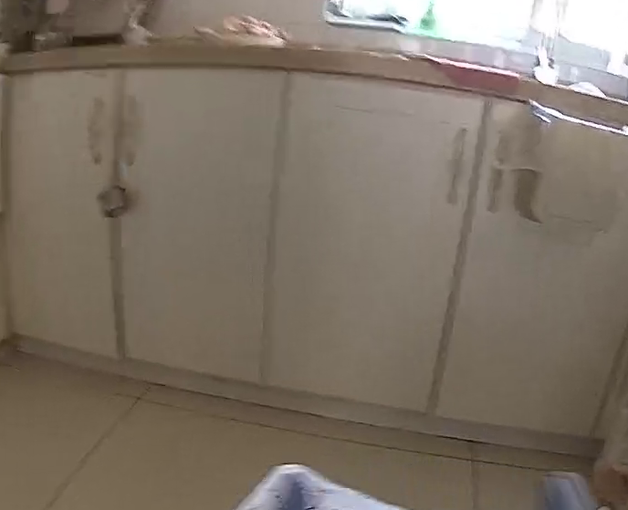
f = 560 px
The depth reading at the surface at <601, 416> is 1.04 m.
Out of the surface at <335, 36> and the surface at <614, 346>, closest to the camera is the surface at <614, 346>.
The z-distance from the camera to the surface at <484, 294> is 1.03 m.
